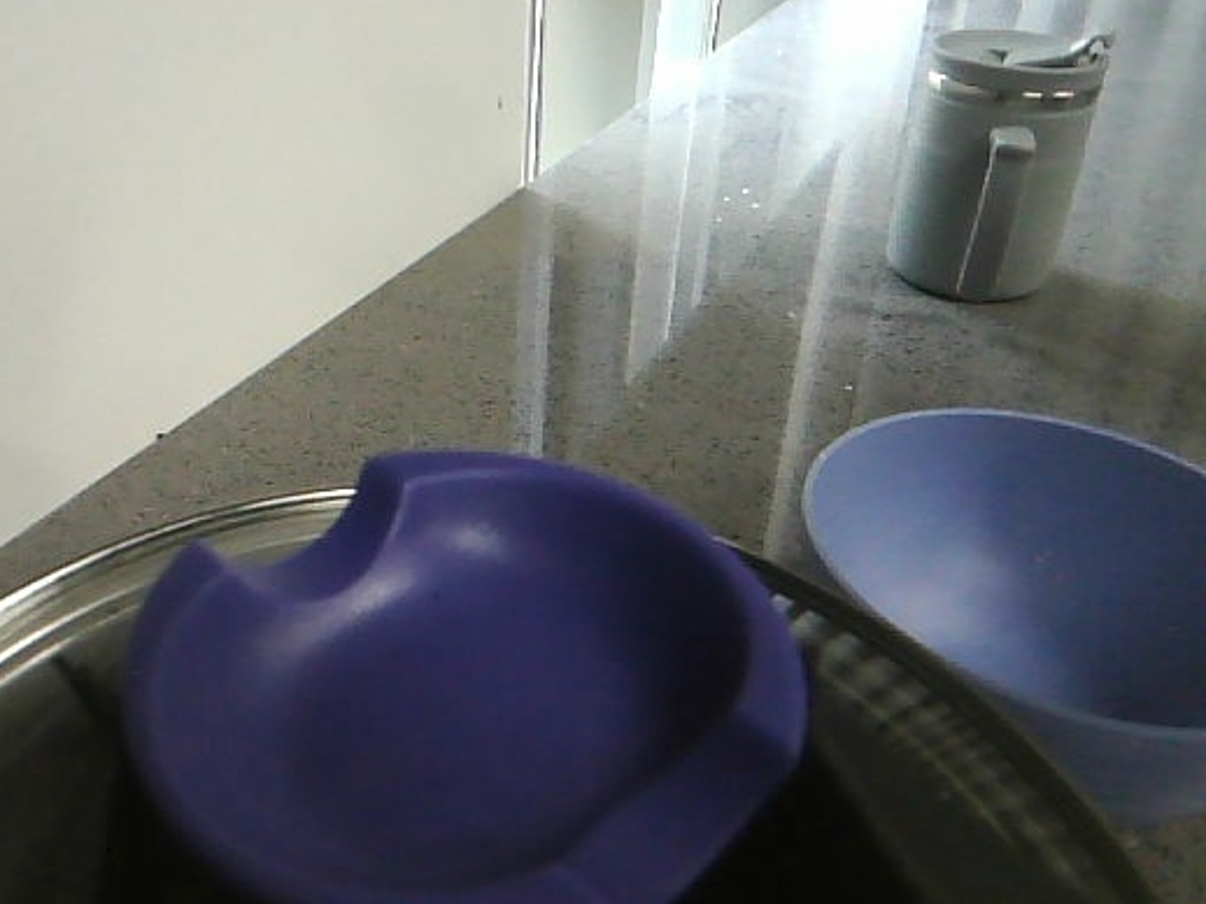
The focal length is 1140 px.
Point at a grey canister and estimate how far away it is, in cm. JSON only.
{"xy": [997, 145], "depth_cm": 56.0}
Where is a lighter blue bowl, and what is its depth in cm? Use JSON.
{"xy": [1032, 544], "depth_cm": 39.6}
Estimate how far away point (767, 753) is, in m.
0.08
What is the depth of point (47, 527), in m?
0.44
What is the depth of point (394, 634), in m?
0.10
